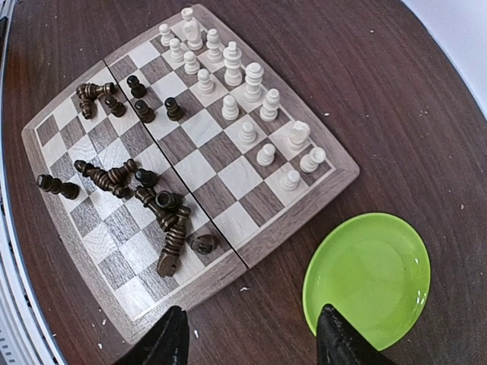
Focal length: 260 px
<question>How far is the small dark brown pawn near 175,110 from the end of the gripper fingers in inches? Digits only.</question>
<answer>7.8</answer>
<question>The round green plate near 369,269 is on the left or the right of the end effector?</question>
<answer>right</answer>
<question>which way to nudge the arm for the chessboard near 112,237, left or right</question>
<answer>left</answer>
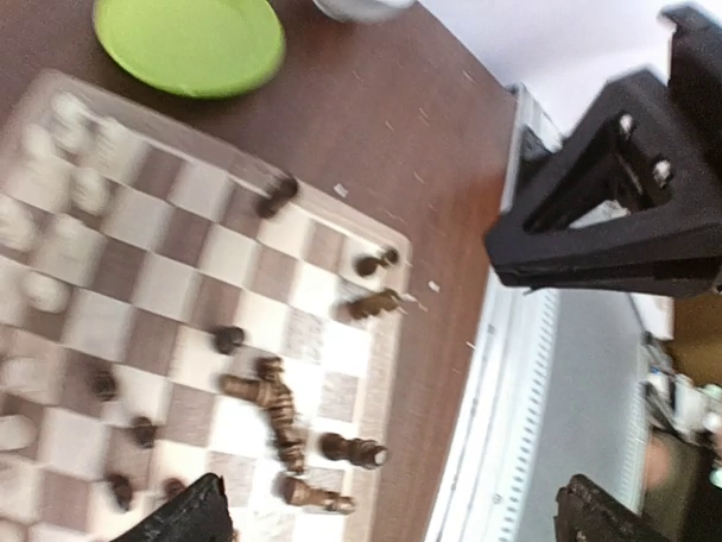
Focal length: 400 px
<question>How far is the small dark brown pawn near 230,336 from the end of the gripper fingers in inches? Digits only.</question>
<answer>5.3</answer>
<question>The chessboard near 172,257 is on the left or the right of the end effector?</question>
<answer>left</answer>
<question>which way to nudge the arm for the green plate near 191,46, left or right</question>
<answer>left</answer>
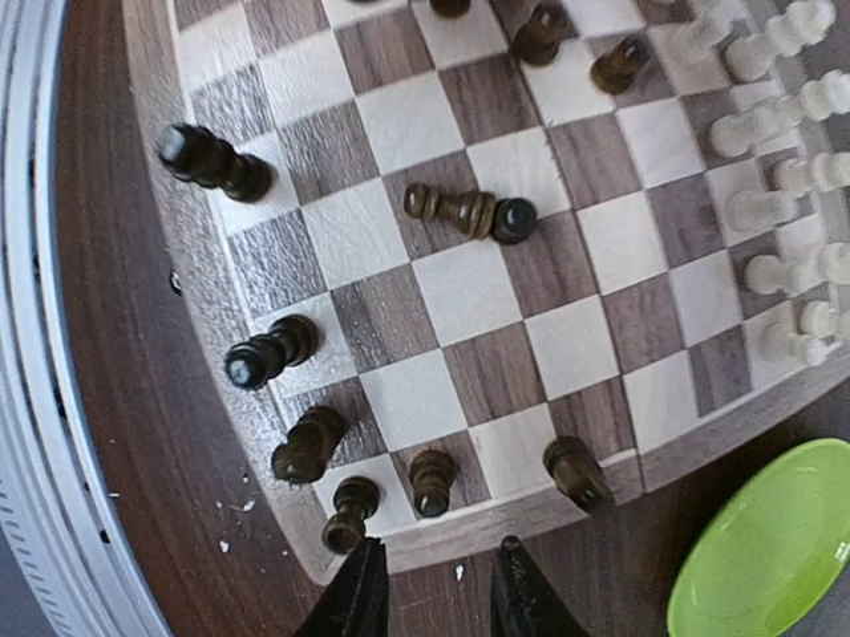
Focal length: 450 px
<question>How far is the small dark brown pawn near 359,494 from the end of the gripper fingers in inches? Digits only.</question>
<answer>2.5</answer>
